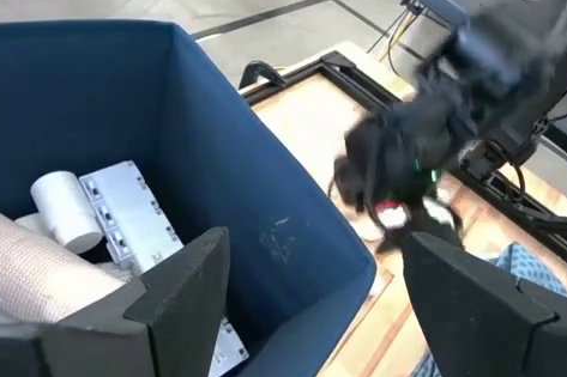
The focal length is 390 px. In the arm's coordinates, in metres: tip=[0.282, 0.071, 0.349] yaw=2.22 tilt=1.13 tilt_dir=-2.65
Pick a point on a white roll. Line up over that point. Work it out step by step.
White roll: at (68, 208)
Spot straight below the gripper: below the picture
Gap right in the picture ≈ -0.136 m
Gap up in the picture ≈ 0.157 m
Picture right, in the arm's axes = (cos(yaw), sin(yaw)) = (cos(2.22), sin(2.22)) = (-0.605, 0.797)
Picture up, in the arm's axes = (-sin(yaw), cos(yaw)) = (-0.797, -0.605)
Move = gap right * picture right + gap up * picture up = -0.136 * (-0.605, 0.797) + 0.157 * (-0.797, -0.605) = (-0.043, -0.203) m
Target = tip + move = (0.282, 0.071) + (-0.043, -0.203) = (0.239, -0.132) m
Distance to move = sqrt((-0.043)^2 + (-0.203)^2) = 0.208 m
Already lined up (within 0.02 m)? 0.208 >= 0.02, so no
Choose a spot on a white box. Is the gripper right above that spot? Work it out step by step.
White box: at (134, 217)
Spot straight below the gripper: below the picture
Gap right in the picture ≈ -0.078 m
Gap up in the picture ≈ 0.158 m
Picture right, in the arm's axes = (cos(yaw), sin(yaw)) = (cos(2.22), sin(2.22)) = (-0.605, 0.797)
Picture up, in the arm's axes = (-sin(yaw), cos(yaw)) = (-0.797, -0.605)
Move = gap right * picture right + gap up * picture up = -0.078 * (-0.605, 0.797) + 0.158 * (-0.797, -0.605) = (-0.079, -0.158) m
Target = tip + move = (0.282, 0.071) + (-0.079, -0.158) = (0.203, -0.087) m
Distance to move = sqrt((-0.079)^2 + (-0.158)^2) = 0.177 m
Lined up (within 0.02 m)? 0.177 >= 0.02, so no
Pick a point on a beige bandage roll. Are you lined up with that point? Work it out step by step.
Beige bandage roll: at (8, 271)
Spot straight below the gripper: below the picture
Gap right in the picture ≈ -0.156 m
Gap up in the picture ≈ 0.089 m
Picture right, in the arm's axes = (cos(yaw), sin(yaw)) = (cos(2.22), sin(2.22)) = (-0.605, 0.797)
Picture up, in the arm's axes = (-sin(yaw), cos(yaw)) = (-0.797, -0.605)
Move = gap right * picture right + gap up * picture up = -0.156 * (-0.605, 0.797) + 0.089 * (-0.797, -0.605) = (0.023, -0.178) m
Target = tip + move = (0.282, 0.071) + (0.023, -0.178) = (0.305, -0.107) m
Distance to move = sqrt(0.023^2 + (-0.178)^2) = 0.179 m
Lined up (within 0.02 m)? 0.179 >= 0.02, so no
